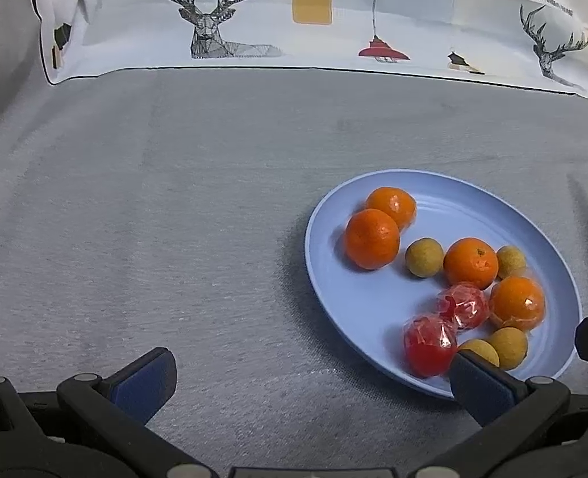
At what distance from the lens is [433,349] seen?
0.213m

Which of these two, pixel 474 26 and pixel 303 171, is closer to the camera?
pixel 303 171

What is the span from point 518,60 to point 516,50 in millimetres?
19

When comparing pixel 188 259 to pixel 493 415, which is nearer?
pixel 493 415

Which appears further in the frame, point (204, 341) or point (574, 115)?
point (574, 115)

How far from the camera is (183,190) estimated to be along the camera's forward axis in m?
0.320

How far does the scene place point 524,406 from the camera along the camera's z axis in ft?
0.250

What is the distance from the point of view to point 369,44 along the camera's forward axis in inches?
23.09

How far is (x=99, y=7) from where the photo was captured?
48.1cm

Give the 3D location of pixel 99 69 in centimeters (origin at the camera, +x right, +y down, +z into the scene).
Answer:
(-24.8, -21.5, 46.4)

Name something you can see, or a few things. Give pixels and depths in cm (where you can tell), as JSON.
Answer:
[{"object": "blue plate", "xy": [329, 281]}, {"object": "grey cloth", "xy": [130, 223], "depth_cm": 28.6}]

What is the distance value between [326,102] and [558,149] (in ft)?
1.001

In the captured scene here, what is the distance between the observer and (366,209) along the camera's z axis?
27.6 cm

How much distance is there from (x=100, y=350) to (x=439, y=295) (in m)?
0.200

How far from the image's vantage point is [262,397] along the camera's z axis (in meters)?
0.208

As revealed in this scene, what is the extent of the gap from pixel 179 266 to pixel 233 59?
0.351 metres

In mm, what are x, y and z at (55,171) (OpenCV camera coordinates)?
(-203, -58, 316)

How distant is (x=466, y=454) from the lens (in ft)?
0.205
